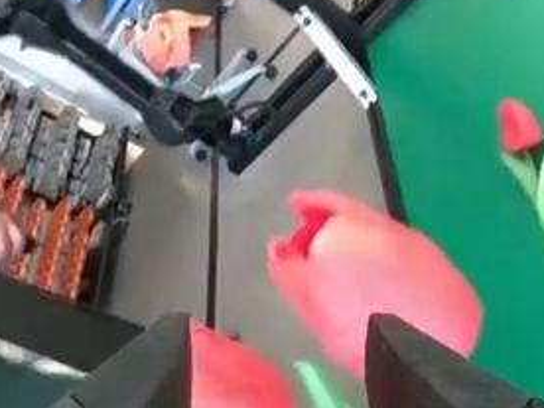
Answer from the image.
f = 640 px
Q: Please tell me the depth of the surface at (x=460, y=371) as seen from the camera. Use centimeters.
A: 8.4 cm.
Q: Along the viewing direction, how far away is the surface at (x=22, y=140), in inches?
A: 168.4 in.
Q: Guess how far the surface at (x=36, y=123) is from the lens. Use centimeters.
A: 441.6 cm.
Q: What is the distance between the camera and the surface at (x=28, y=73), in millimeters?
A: 4540 mm.
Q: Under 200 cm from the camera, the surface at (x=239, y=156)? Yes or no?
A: Yes.
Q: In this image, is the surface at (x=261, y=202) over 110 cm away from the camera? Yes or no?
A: Yes.
